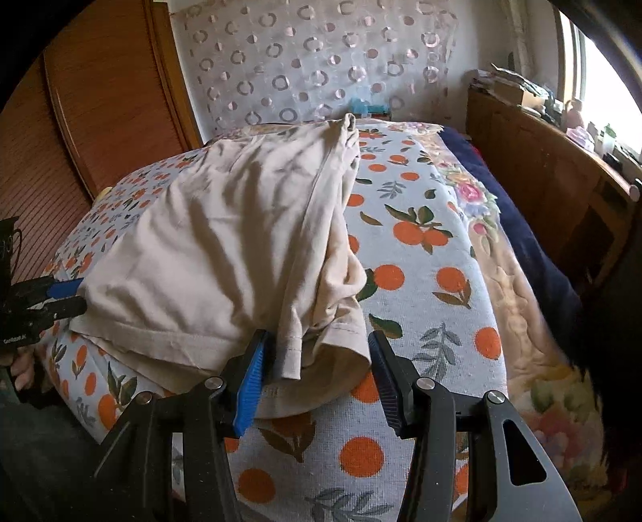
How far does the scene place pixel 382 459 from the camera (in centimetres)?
7.9

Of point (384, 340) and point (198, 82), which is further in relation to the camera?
point (198, 82)

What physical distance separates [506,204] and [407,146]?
23.30 inches

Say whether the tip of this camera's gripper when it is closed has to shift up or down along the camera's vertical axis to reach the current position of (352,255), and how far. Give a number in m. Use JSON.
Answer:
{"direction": "up", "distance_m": 0.046}

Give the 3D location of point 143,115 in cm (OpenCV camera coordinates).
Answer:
(-83.2, -73.6, 77.4)

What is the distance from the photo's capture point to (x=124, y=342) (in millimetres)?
119

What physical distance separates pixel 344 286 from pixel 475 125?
2071 millimetres

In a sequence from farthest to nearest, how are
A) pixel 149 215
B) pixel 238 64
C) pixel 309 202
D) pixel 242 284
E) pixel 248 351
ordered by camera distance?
1. pixel 238 64
2. pixel 149 215
3. pixel 309 202
4. pixel 242 284
5. pixel 248 351

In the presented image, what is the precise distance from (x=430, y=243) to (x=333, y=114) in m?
2.023

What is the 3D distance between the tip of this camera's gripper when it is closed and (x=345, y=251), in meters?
0.051

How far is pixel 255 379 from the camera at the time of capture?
0.085 m

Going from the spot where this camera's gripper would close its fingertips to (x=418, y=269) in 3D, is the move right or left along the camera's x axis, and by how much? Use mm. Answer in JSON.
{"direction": "right", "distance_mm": 59}

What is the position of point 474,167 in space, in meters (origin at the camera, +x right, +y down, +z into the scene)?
(0.605, -0.406, 0.776)

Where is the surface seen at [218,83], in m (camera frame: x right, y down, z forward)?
(-0.864, -1.597, 1.536)

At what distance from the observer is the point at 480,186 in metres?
0.671

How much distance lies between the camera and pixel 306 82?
154.5 cm

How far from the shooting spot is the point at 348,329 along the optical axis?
108 millimetres

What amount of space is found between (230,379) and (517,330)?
1.615 ft

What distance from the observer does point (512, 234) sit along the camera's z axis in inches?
20.55

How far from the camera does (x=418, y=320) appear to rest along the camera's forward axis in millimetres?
121

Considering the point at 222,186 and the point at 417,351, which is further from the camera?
the point at 222,186

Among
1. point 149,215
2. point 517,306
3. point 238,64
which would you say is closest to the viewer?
point 149,215

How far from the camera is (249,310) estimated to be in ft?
0.425

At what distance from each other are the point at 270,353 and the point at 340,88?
2079 mm

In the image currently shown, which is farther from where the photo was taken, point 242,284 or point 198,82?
point 198,82

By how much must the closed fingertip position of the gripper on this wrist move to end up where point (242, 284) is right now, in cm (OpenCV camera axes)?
(-4.6, -2.9, 1.0)

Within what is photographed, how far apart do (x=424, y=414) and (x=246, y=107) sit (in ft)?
7.534
